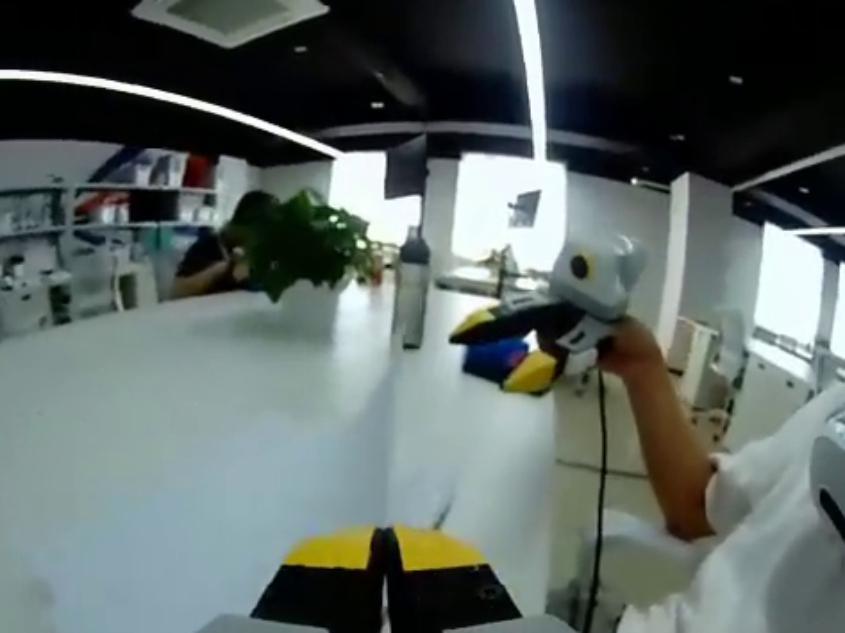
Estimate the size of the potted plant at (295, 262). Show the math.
Actual size ≈ 24.2 cm
Edges: (268, 296), (338, 210)
Apparent size = √((338 - 268)² + (296 - 210)²) = 111 px
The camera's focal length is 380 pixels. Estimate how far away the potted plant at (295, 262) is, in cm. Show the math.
Depth = focal length × actual size / apparent size = 380 × 24.2 / 111 = 82.8 cm
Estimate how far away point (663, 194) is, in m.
4.014
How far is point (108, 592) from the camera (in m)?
0.173
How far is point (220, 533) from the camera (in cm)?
26.2
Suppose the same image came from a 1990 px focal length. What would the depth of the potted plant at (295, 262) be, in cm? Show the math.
Depth = focal length × actual size / apparent size = 1990 × 24.2 / 111 = 433.9 cm
